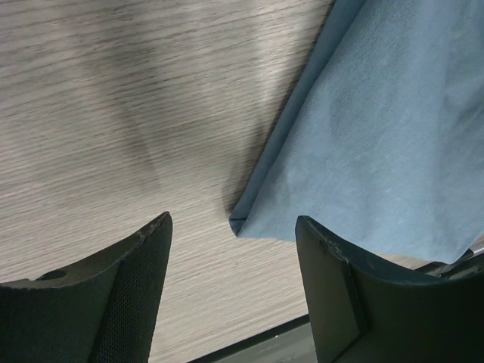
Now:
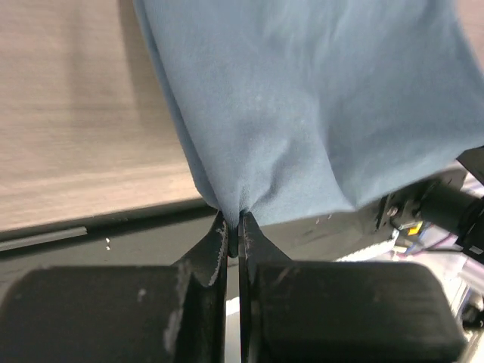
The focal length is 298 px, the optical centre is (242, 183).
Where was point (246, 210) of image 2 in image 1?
moved
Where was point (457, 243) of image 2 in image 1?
out of view
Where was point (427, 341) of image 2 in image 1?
on the gripper
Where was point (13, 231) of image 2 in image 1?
out of view
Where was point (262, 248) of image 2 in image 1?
on the gripper
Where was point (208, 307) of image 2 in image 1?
on the gripper
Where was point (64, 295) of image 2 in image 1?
on the gripper
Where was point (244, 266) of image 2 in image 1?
on the gripper
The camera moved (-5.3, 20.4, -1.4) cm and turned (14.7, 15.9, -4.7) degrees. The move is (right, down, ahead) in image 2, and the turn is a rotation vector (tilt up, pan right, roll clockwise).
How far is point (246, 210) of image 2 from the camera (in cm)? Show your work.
Same point in image 1: it moved, so can't triangulate
Depth by eye ≈ 14.6 cm
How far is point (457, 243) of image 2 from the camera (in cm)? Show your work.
Same point in image 1: out of view, so can't triangulate
Depth by eye ≈ 36.4 cm
